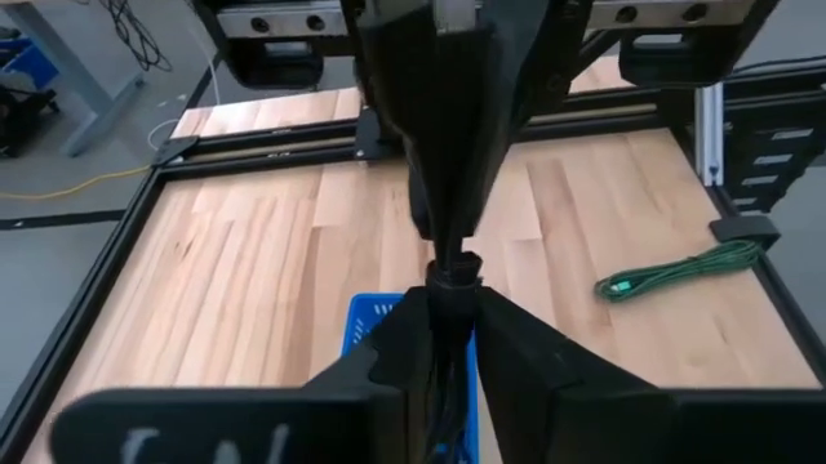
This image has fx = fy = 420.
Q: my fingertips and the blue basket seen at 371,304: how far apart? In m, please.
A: 0.295 m.
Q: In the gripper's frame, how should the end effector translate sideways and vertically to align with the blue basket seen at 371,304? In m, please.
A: Left by 0.054 m, down by 0.141 m.
